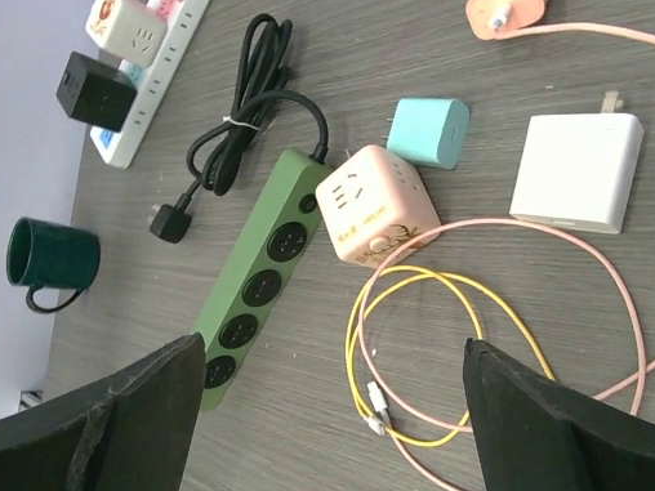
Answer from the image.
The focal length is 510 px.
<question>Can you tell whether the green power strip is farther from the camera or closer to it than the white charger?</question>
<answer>farther</answer>
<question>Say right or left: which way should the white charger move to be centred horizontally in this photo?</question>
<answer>left</answer>
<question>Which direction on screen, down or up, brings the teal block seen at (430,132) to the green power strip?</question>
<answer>down</answer>
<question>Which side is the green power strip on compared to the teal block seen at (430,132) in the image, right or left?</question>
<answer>left</answer>
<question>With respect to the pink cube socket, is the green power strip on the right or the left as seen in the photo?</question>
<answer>left</answer>
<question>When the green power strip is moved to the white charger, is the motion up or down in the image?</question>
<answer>up</answer>
